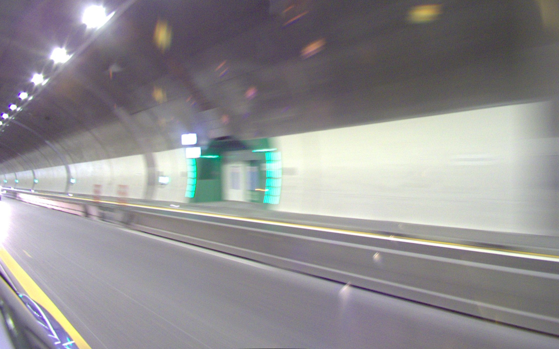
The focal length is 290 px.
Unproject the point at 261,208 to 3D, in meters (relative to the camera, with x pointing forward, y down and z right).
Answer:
(12.74, 1.51, -0.60)

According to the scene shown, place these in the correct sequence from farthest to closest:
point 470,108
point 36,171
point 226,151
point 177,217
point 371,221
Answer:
point 36,171 → point 226,151 → point 177,217 → point 371,221 → point 470,108

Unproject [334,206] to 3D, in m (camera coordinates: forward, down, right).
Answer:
(10.03, 1.11, 2.07)

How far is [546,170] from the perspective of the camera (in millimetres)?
6640

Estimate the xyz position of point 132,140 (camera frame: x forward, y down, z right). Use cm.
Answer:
(1967, -218, -962)

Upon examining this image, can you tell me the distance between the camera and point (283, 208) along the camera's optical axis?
1148cm

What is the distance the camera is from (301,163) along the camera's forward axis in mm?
11201

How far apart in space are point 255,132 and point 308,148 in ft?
8.86

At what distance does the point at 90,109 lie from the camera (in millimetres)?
19488

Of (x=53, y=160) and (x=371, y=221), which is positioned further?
(x=53, y=160)

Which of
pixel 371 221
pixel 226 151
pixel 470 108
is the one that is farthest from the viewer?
pixel 226 151

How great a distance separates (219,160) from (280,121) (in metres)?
5.78

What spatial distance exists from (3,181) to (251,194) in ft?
298

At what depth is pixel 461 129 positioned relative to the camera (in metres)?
7.65

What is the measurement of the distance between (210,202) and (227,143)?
327 cm

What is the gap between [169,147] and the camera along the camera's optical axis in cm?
1727

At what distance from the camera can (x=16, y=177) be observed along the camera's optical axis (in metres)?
58.3

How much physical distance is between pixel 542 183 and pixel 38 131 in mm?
37561

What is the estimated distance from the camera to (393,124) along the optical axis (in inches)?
343

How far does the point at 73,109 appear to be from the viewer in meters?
20.8

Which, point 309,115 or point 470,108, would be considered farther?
point 309,115

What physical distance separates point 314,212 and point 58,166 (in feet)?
120

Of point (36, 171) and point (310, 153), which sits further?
point (36, 171)
